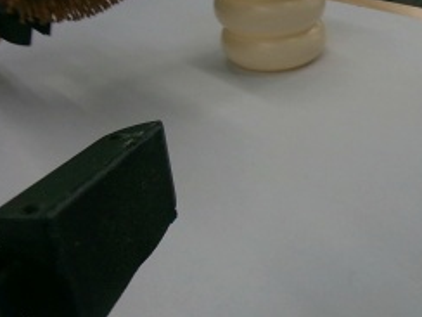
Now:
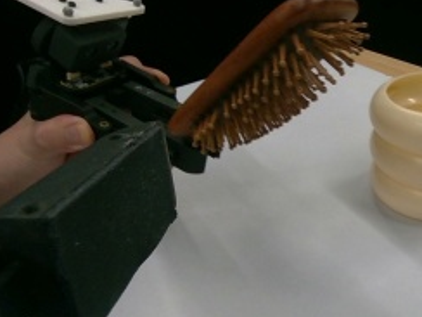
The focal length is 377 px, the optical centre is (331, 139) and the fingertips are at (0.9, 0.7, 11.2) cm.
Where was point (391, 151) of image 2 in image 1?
[232, 5]
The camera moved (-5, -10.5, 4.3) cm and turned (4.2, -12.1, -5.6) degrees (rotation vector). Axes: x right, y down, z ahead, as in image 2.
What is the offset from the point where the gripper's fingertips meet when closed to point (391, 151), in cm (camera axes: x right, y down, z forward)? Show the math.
Same point in image 1: (232, 5)
Lens distortion: small
With the camera's turn undone = (232, 5) rotated by (-4.2, 12.1, 5.6) degrees = (326, 34)
Parallax in y = 34 − 151 = -117 px
Pixels from centre = 34 − 139 = -105 px
Depth = (focal length × move down − pixels from centre × move ahead) / parallax = (377 × (-10.5) − (-105) × 4.3) / (-117) = (-3958.5 − (-451.5)) / (-117) = -3507 / (-117) = 30.0 cm
Right of the camera = (x − centre x) × depth / focal length = (391 − 331) × 30.0 / 377 = 4.8 cm
Down from the camera = (y − centre y) × depth / focal length = (151 − 139) × 30.0 / 377 = 1.0 cm
Offset = (right, down, depth) − fingertips = (4.8, 1.0, 30.0) − (0.9, 0.7, 11.2) = (3.9, 0.3, 18.8) cm
Is that point where the fingertips would close? no
